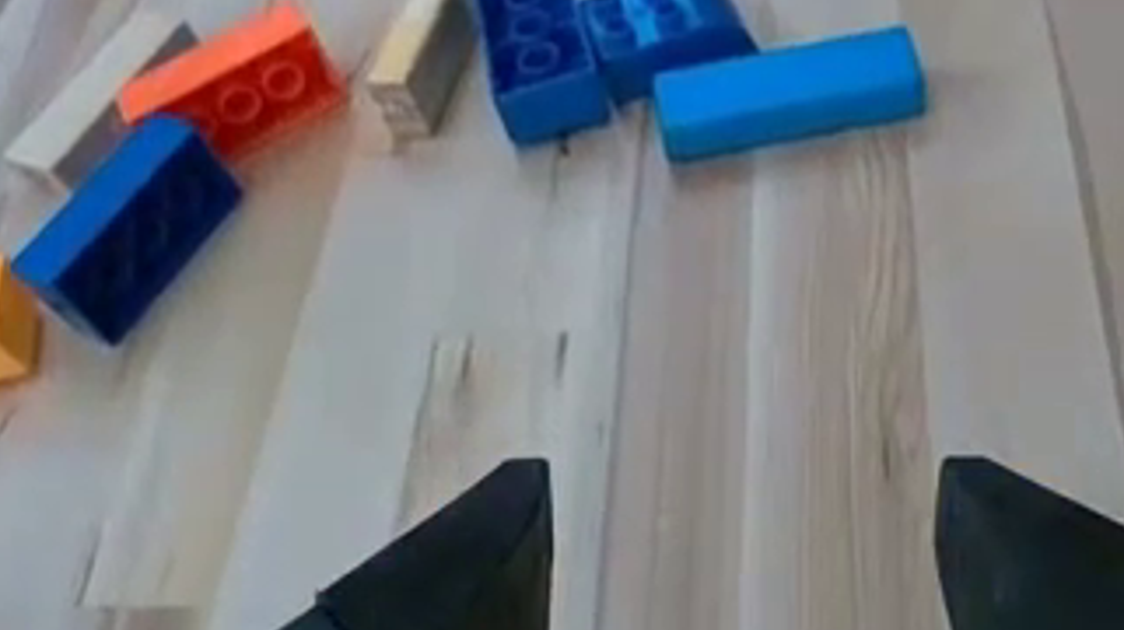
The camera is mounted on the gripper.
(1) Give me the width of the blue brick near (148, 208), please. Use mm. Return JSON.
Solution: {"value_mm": 37}
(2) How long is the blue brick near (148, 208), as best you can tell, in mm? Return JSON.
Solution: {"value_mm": 65}
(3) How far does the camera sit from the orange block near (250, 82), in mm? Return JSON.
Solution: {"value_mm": 364}
